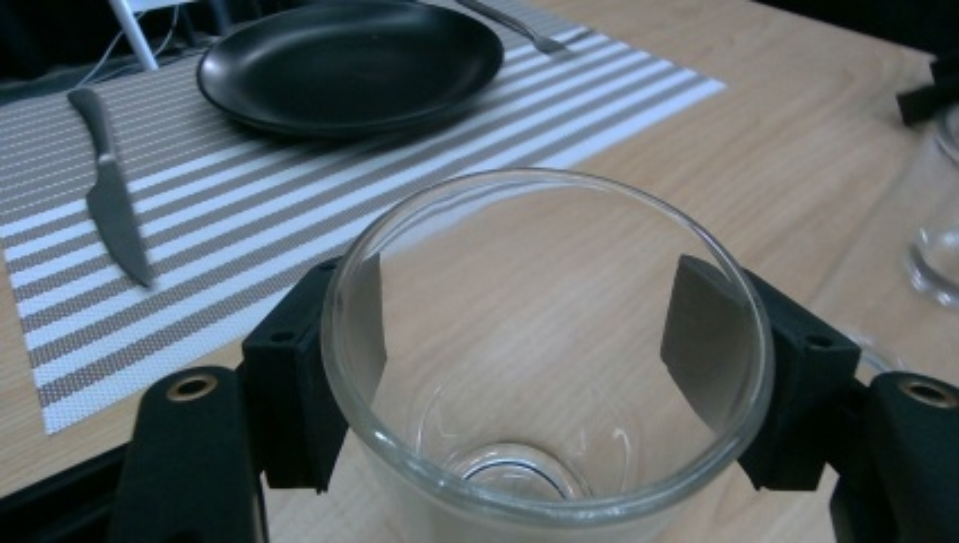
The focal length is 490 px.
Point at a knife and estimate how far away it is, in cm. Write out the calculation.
Position in the image: (107, 197)
Endpoints: (86, 195), (125, 184)
Apparent size = √((125 - 86)² + (195 - 184)²) = 41 px
Physical size ≈ 2.2 cm
Distance = focal length × physical size / apparent size = 490 × 2.2 / 41 = 26.3 cm
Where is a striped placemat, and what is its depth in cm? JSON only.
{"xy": [254, 204], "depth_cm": 27.3}
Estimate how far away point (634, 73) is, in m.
0.388
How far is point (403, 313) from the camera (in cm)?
10.6
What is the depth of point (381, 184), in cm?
28.6
